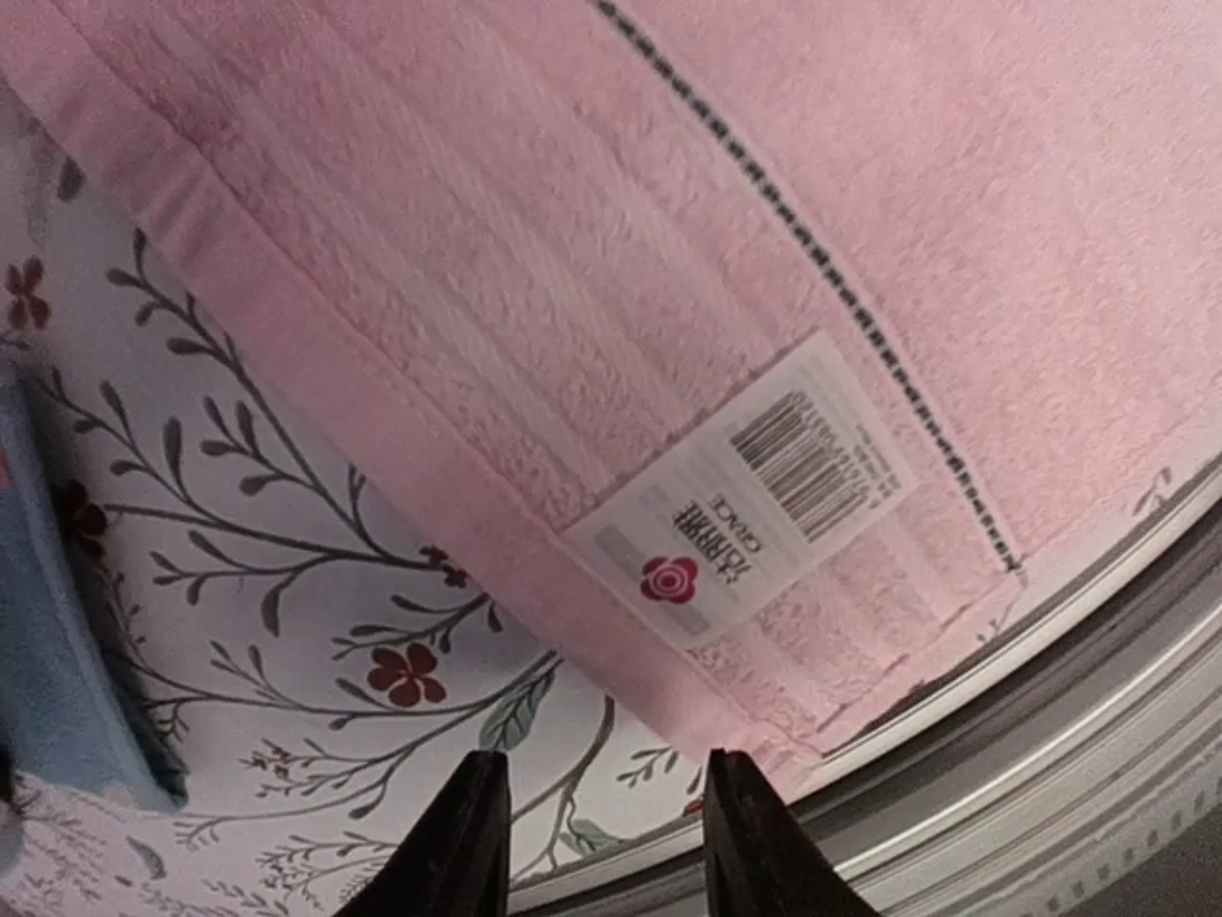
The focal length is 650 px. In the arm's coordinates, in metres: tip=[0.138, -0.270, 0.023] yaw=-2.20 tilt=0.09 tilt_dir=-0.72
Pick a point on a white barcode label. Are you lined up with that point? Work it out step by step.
White barcode label: at (795, 467)
Going straight down, the gripper lands at: (606, 691)
Gap right in the picture ~ 0.028 m
Gap up in the picture ~ 0.044 m
Picture right, in the arm's axes = (cos(yaw), sin(yaw)) = (cos(-2.20), sin(-2.20)) = (-0.589, -0.808)
Picture up, in the arm's axes = (-sin(yaw), cos(yaw)) = (0.808, -0.589)
Move = gap right * picture right + gap up * picture up = 0.028 * (-0.589, -0.808) + 0.044 * (0.808, -0.589) = (0.019, -0.049) m
New position = tip + move = (0.138, -0.270) + (0.019, -0.049) = (0.157, -0.319) m
Length of the move = sqrt(0.019**2 + (-0.049)**2) = 0.053 m
Lined up (within 0.02 m)? 0.053 >= 0.02, so no
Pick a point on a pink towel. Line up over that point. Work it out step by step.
Pink towel: at (757, 325)
Going straight down, the gripper lands at: (606, 691)
Gap right in the picture ~ 0.021 m
Gap up in the picture ~ 0.066 m
Picture right, in the arm's axes = (cos(yaw), sin(yaw)) = (cos(-2.20), sin(-2.20)) = (-0.589, -0.808)
Picture up, in the arm's axes = (-sin(yaw), cos(yaw)) = (0.808, -0.589)
Move = gap right * picture right + gap up * picture up = 0.021 * (-0.589, -0.808) + 0.066 * (0.808, -0.589) = (0.041, -0.056) m
New position = tip + move = (0.138, -0.270) + (0.041, -0.056) = (0.179, -0.326) m
Length of the move = sqrt(0.041**2 + (-0.056)**2) = 0.069 m
Lined up already (within 0.02 m)? 0.069 >= 0.02, so no
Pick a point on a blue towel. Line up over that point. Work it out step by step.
Blue towel: at (69, 734)
Going straight down, the gripper lands at: (606, 691)
Gap right in the picture ~ -0.144 m
Gap up in the picture ~ -0.033 m
Picture right, in the arm's axes = (cos(yaw), sin(yaw)) = (cos(-2.20), sin(-2.20)) = (-0.589, -0.808)
Picture up, in the arm's axes = (-sin(yaw), cos(yaw)) = (0.808, -0.589)
Move = gap right * picture right + gap up * picture up = -0.144 * (-0.589, -0.808) + (-0.033) * (0.808, -0.589) = (0.058, 0.136) m
New position = tip + move = (0.138, -0.270) + (0.058, 0.136) = (0.196, -0.134) m
Length of the move = sqrt(0.058**2 + 0.136**2) = 0.148 m
Lined up already (within 0.02 m)? 0.148 >= 0.02, so no
